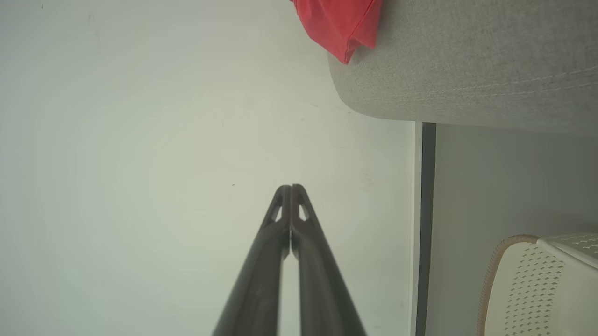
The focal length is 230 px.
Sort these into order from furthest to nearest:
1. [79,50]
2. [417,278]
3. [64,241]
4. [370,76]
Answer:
1. [417,278]
2. [64,241]
3. [79,50]
4. [370,76]

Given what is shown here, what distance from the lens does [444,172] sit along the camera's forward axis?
63.1 cm

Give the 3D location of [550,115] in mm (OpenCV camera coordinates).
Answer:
(175, -50, 152)

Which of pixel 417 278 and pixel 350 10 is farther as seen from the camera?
pixel 417 278

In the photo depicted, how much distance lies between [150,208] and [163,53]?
39.4cm

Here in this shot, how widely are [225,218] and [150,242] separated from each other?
0.739ft

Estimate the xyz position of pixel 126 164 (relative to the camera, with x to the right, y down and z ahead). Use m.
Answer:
(-0.447, -0.056, 0.582)

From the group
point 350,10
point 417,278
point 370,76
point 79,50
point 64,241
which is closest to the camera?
point 350,10

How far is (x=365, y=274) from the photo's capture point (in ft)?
2.609

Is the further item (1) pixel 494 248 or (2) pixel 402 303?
(2) pixel 402 303

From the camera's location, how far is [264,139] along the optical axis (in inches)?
24.20

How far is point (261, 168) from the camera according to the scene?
0.636 meters

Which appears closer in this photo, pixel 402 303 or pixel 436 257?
pixel 436 257

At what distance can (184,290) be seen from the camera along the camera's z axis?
70.7 cm

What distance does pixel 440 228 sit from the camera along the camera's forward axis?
2.231ft

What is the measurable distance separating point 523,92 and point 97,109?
76.2 cm

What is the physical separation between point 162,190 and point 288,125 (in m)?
0.383

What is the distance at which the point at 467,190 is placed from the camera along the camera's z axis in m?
0.563

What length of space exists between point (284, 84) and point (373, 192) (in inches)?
15.97

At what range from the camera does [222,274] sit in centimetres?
71.1

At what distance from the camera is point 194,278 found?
70.0 centimetres

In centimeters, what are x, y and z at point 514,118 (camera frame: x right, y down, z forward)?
(17.6, -5.5, 18.2)

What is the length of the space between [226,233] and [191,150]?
25.2 centimetres
